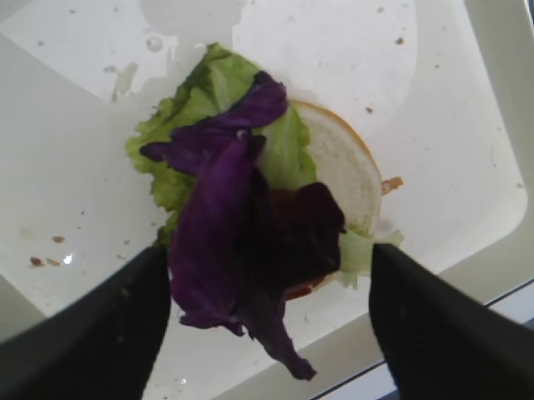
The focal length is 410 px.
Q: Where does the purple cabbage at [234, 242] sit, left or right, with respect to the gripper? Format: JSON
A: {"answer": "left"}
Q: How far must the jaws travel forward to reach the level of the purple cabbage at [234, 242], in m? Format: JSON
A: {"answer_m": 0.012}
